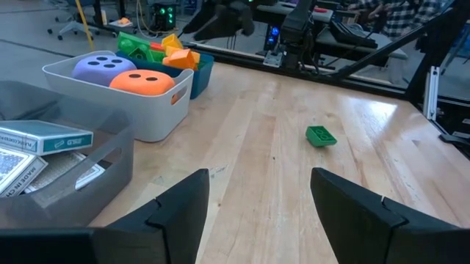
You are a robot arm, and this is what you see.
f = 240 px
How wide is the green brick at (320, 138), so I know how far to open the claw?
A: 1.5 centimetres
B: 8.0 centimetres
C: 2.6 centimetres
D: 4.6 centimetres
D
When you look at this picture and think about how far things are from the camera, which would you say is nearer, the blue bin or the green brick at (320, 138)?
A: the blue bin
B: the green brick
B
